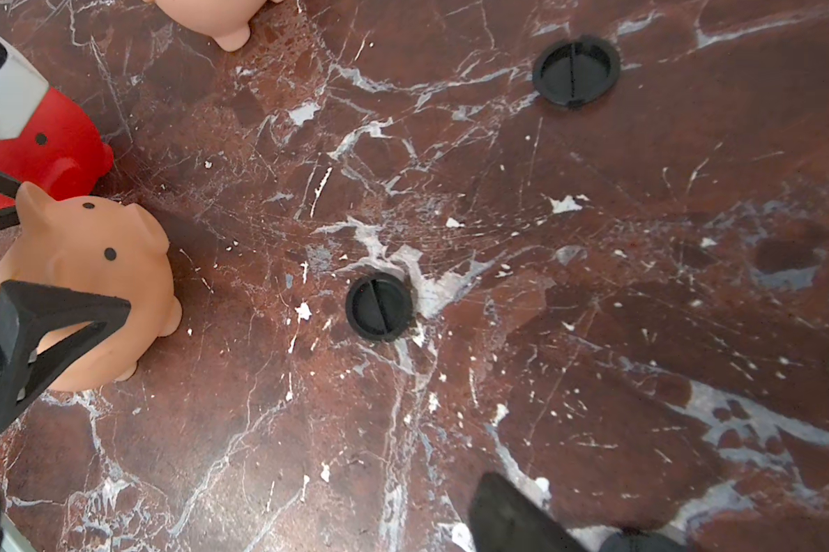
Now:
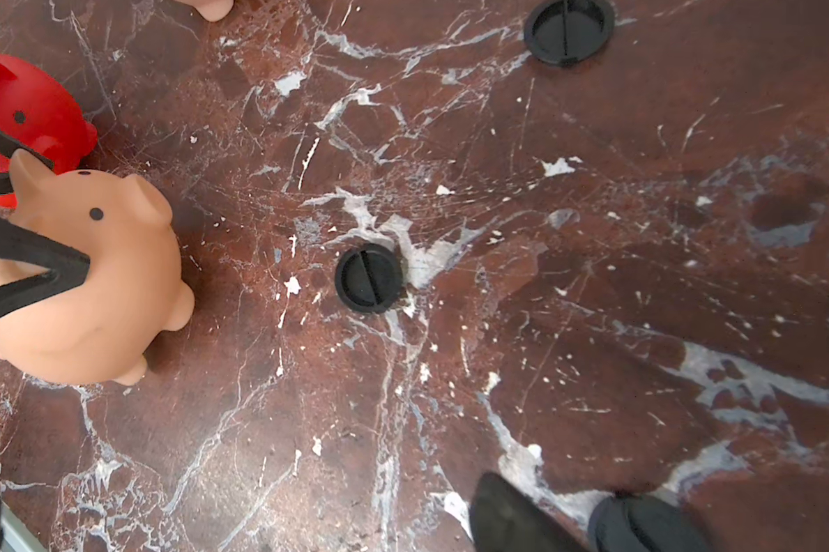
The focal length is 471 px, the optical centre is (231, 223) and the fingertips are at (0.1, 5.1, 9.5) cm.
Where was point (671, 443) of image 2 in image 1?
[678, 481]
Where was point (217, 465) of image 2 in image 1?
[225, 488]
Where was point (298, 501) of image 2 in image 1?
[305, 527]
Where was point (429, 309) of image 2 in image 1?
[438, 339]
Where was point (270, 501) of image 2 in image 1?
[278, 526]
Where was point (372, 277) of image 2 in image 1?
[382, 306]
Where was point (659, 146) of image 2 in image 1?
[665, 187]
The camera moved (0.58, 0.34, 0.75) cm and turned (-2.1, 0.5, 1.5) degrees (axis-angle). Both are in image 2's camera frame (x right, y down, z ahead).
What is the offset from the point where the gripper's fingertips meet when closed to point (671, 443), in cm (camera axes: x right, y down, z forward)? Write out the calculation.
Match in image 1: (678, 481)
Lens distortion: small
Without the rotation = (678, 481) rotated by (2.1, -0.5, -1.5) degrees = (668, 446)
Parallax in x = 668 - 671 = -3 px, too small to triangulate
Estimated depth ≈ 18.4 cm
Right of the camera ≈ 17.3 cm
Down from the camera ≈ 8.0 cm
From the fingertips = (right, down, depth) - fingertips = (17.3, 8.0, 18.4) - (0.1, 5.1, 9.5) = (17.2, 2.9, 8.9) cm
Would the fingertips close on that exact spot? no
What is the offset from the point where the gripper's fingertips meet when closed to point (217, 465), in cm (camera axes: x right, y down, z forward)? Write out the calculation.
Match in image 1: (225, 488)
Lens distortion: small, but non-square pixels can throw off triangulation
Estimated depth ≈ 27.7 cm
Right of the camera ≈ -0.8 cm
Down from the camera ≈ 13.3 cm
From the fingertips = (right, down, depth) - fingertips = (-0.8, 13.3, 27.7) - (0.1, 5.1, 9.5) = (-0.9, 8.2, 18.2) cm
Would the fingertips close on that exact spot? no
